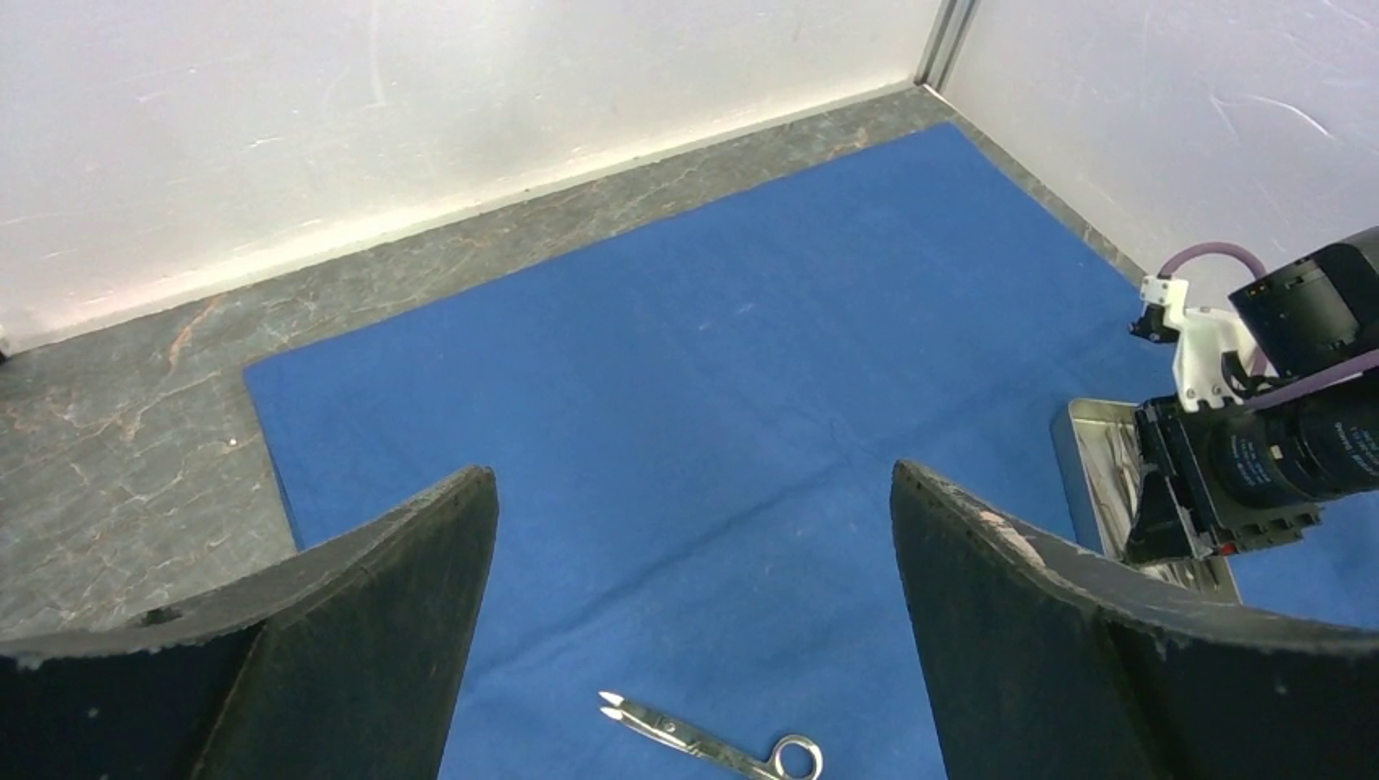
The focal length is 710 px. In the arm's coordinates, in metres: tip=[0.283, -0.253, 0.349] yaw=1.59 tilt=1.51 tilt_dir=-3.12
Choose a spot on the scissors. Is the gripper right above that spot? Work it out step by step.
Scissors: pixel (652, 723)
Going straight down, the gripper lands at: (653, 750)
Offset right in the picture ~ -0.001 m
Offset up in the picture ~ 0.015 m
Picture right, in the arm's axes = (cos(yaw), sin(yaw)) = (cos(1.59), sin(1.59)) = (-0.019, 1.000)
Picture up, in the arm's axes = (-sin(yaw), cos(yaw)) = (-1.000, -0.019)
Move = offset right * picture right + offset up * picture up = -0.001 * (-0.019, 1.000) + 0.015 * (-1.000, -0.019) = (-0.015, -0.001) m
New position = tip + move = (0.283, -0.253) + (-0.015, -0.001) = (0.268, -0.254) m
Distance to move = sqrt((-0.015)**2 + (-0.001)**2) = 0.015 m
Lined up (within 0.02 m)? 0.015 < 0.02, so yes
